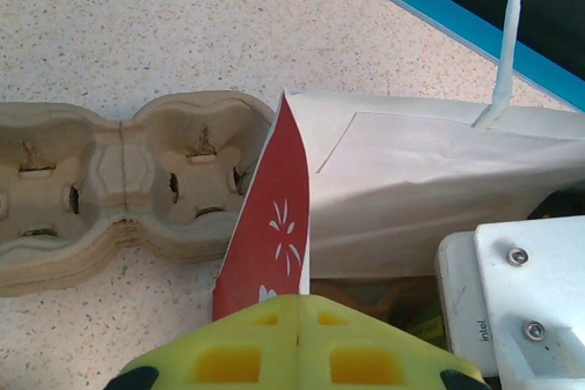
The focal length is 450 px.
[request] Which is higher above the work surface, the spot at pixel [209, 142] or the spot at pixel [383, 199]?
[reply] It's the spot at pixel [383, 199].
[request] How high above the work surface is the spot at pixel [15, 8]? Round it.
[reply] It's 0 inches up.
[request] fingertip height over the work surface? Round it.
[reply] I'd estimate 10 inches.
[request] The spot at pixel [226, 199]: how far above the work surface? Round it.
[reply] It's 2 inches up.
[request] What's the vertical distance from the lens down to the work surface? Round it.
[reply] The camera is at 14 inches.
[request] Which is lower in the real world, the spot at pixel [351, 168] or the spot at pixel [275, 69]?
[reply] It's the spot at pixel [275, 69].
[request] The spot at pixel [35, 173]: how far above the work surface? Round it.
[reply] Its height is 2 inches.
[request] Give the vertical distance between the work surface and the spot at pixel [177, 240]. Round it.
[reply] It's 4 inches up.
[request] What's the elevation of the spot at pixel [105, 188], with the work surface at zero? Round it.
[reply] Its height is 4 inches.
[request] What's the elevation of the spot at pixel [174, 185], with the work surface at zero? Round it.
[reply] It's 2 inches up.
